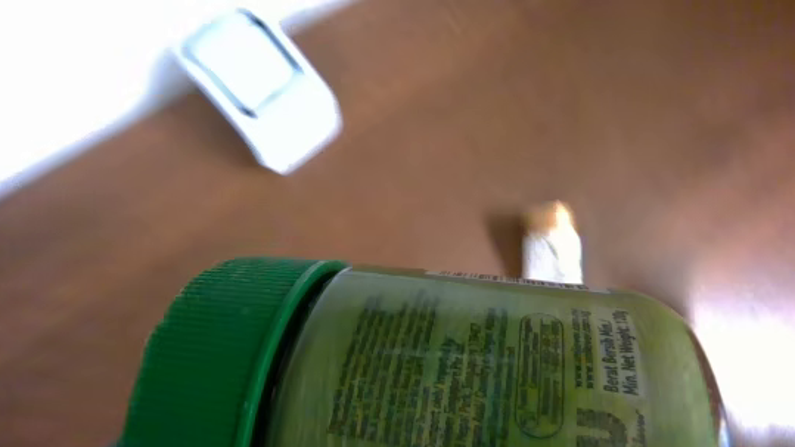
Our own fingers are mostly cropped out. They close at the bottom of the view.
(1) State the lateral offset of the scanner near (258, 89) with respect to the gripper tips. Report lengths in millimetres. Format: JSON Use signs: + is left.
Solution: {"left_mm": 133}
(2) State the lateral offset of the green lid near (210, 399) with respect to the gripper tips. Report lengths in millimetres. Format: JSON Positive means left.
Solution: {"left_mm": 26}
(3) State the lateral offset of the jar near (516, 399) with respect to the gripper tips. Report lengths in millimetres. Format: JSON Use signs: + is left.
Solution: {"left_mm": -17}
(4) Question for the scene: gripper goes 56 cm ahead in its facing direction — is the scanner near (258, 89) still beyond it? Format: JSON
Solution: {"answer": false}
